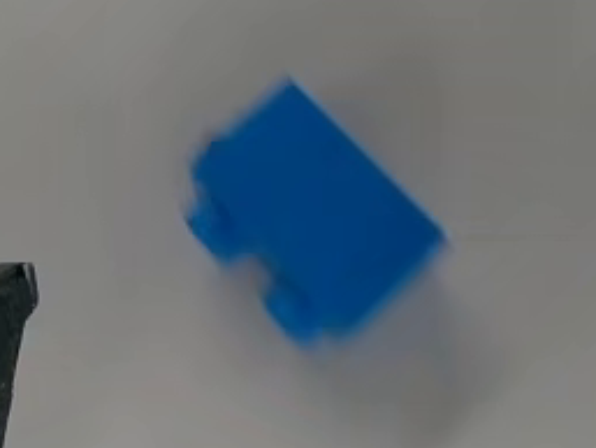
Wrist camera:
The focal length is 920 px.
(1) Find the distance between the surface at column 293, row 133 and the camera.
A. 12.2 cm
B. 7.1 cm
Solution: A.
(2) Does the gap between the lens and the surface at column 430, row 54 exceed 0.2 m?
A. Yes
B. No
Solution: B.
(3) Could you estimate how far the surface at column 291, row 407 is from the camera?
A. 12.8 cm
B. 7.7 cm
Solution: A.
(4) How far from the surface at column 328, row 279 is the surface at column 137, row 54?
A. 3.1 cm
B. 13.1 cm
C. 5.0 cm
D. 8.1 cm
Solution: C.
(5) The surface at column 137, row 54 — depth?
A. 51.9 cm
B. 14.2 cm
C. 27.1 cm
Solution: B.
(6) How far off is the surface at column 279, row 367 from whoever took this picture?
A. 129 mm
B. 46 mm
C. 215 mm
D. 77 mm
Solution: A.
